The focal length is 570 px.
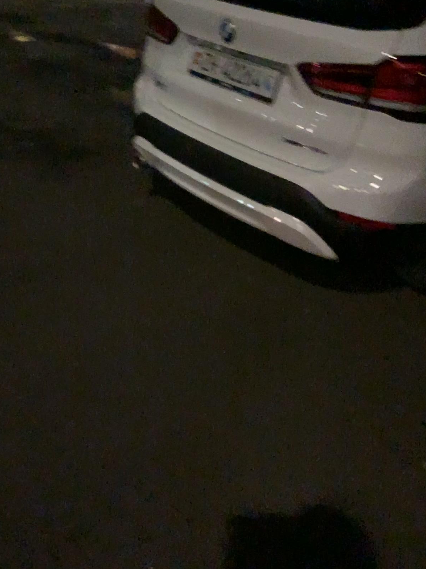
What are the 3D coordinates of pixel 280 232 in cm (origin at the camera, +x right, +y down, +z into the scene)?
(27, -21, 231)

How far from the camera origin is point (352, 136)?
6.72 ft

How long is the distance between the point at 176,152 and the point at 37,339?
114 cm

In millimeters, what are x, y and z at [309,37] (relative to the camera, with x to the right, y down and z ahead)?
(343, -877, 2000)

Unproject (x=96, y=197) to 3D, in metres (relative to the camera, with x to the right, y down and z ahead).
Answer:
(-0.64, -0.48, 3.12)

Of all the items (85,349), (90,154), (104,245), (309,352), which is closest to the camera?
(85,349)

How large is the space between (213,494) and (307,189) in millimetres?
1144

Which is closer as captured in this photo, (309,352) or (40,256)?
(309,352)

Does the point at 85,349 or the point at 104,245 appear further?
the point at 104,245

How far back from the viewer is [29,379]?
186 centimetres

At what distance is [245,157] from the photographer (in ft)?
7.70

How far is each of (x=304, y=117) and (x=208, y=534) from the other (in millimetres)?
1473

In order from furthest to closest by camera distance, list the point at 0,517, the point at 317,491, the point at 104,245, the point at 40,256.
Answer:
the point at 104,245 → the point at 40,256 → the point at 317,491 → the point at 0,517

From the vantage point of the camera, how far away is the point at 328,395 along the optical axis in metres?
2.02

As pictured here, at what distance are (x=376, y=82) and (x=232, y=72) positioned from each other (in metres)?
0.66

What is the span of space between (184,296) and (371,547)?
1.21 metres

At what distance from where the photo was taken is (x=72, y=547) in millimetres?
1408

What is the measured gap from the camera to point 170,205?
3182mm

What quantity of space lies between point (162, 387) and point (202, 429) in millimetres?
220

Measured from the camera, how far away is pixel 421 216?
2.08 meters

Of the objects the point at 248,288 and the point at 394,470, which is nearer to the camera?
the point at 394,470

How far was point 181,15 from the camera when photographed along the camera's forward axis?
98.8 inches

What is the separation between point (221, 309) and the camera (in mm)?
2373
